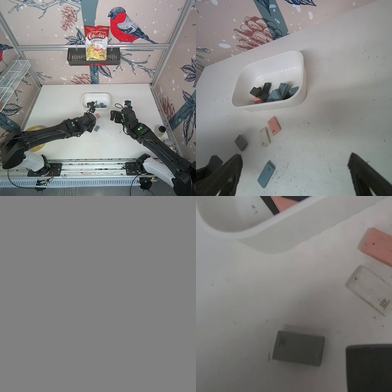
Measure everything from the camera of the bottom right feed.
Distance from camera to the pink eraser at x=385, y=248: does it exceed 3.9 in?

yes

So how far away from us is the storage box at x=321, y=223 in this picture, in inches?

around 9.0 in

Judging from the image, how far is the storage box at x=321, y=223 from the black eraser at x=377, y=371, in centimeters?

around 16.9 cm

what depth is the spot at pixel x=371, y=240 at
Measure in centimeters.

around 21.7 cm

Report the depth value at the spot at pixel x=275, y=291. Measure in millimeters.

around 262 mm

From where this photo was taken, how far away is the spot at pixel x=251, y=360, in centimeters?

around 25.6 cm

